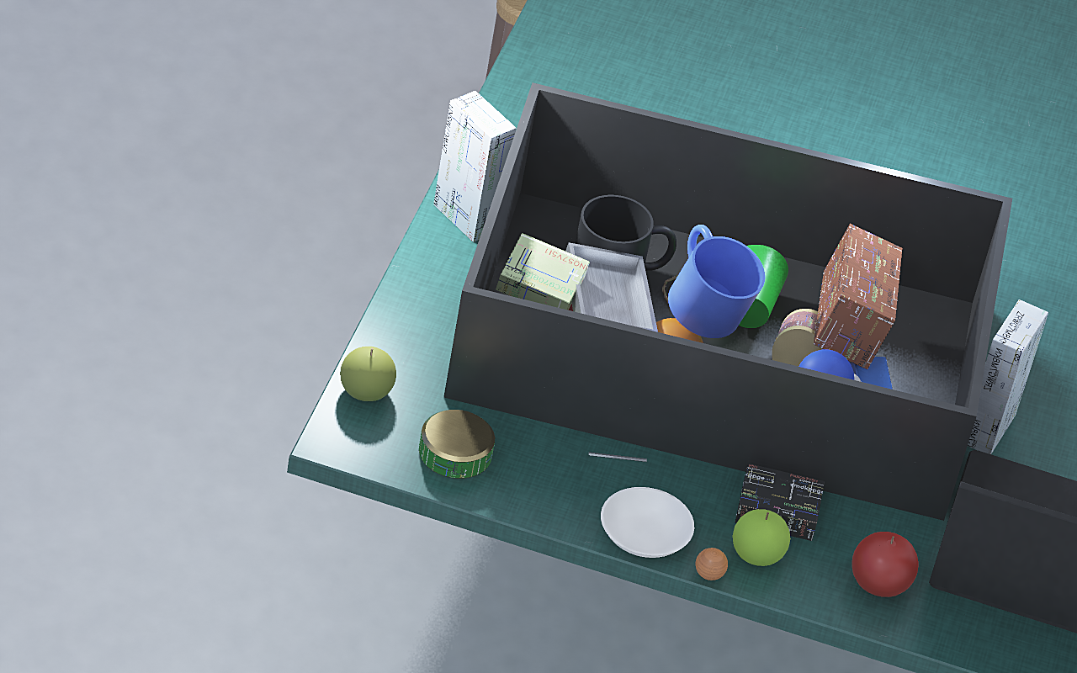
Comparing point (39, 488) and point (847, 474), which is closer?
point (847, 474)

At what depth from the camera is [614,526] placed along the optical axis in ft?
13.442

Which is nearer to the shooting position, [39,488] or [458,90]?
[39,488]

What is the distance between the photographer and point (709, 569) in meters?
4.043

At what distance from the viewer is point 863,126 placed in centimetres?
470.8

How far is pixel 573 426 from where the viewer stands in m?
4.212

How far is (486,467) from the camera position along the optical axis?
413.9cm

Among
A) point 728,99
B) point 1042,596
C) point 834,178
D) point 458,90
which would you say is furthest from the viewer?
point 458,90

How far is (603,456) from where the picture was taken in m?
4.185

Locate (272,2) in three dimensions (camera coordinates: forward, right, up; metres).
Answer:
(5.870, -0.433, 0.544)

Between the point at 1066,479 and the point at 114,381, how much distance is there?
1541mm

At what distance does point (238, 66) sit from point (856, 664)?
4.858ft

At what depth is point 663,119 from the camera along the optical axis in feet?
14.397

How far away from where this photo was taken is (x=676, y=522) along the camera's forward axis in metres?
4.110

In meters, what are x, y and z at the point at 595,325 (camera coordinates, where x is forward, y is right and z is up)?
(4.102, 0.065, 0.013)

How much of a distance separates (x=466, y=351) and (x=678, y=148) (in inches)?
16.93

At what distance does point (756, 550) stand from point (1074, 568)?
0.356m
